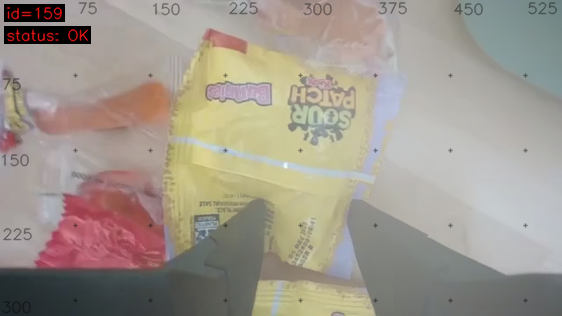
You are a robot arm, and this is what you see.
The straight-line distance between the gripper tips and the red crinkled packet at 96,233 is 7 cm.
